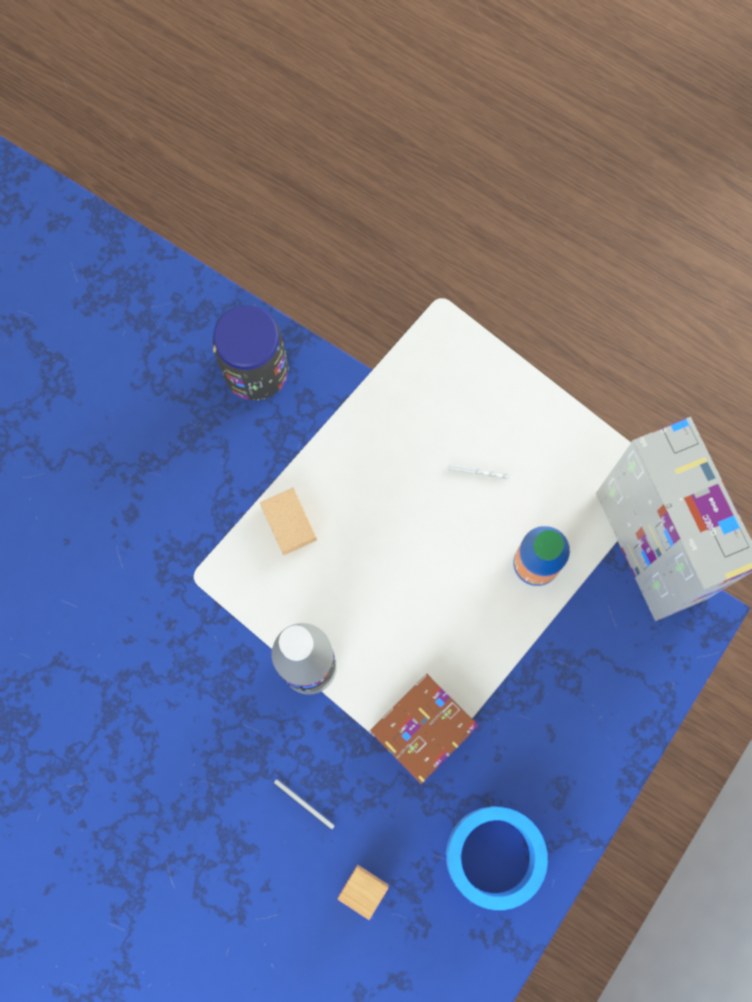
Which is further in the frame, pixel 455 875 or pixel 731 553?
pixel 455 875

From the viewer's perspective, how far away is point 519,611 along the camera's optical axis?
4.610ft

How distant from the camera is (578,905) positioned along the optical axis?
76.97 inches

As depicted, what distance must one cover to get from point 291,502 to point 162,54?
1.222 metres

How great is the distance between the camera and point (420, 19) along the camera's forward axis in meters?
2.300

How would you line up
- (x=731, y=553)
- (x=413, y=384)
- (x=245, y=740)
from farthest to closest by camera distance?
(x=413, y=384) → (x=245, y=740) → (x=731, y=553)

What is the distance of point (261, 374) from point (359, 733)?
402 millimetres

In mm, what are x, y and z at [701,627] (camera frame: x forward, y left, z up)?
(1400, -358, -139)

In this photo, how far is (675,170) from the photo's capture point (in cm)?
223.0

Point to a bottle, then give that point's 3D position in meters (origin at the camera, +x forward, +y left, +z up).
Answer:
(305, 658), at (1.186, 0.066, -0.146)

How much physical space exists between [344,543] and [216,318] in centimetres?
30.6

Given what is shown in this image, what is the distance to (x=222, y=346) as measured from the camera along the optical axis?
1.352m

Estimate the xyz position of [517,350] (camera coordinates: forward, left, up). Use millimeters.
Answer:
(2157, -240, 254)

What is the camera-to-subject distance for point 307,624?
49.55 inches

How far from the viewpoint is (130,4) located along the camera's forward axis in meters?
2.310

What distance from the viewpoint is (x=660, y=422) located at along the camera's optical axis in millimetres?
2128

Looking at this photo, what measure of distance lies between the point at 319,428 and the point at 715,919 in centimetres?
80.8

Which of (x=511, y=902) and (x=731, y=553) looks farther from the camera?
(x=511, y=902)
